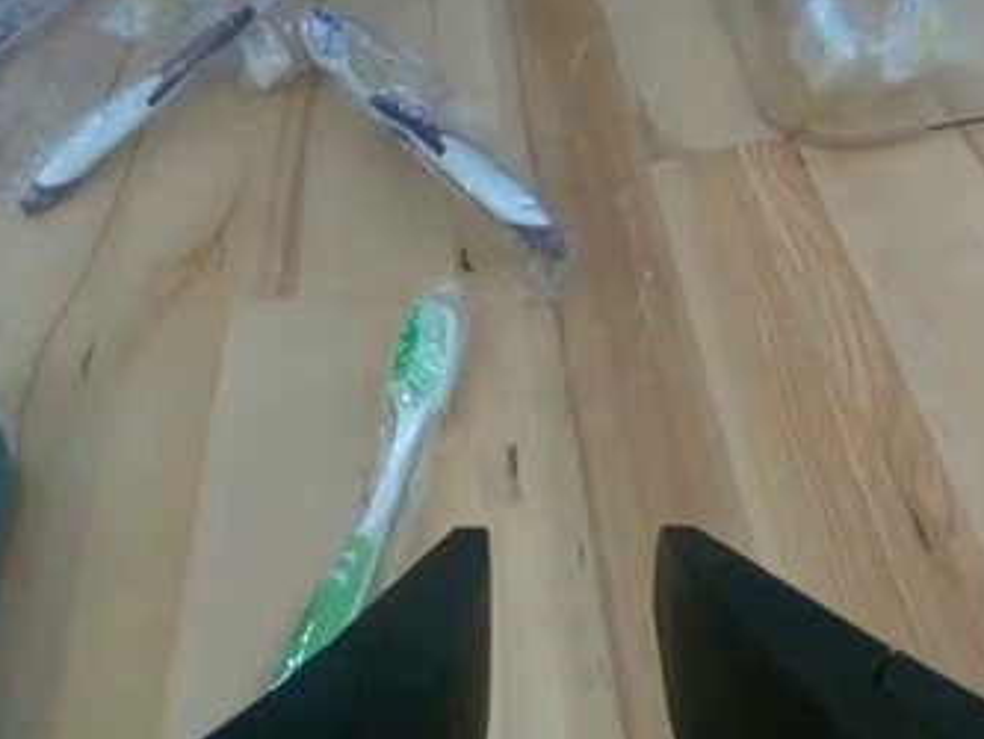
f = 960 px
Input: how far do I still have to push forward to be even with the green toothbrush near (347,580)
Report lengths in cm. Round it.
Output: 9cm
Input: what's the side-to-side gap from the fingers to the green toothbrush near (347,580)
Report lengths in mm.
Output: 44mm to the left
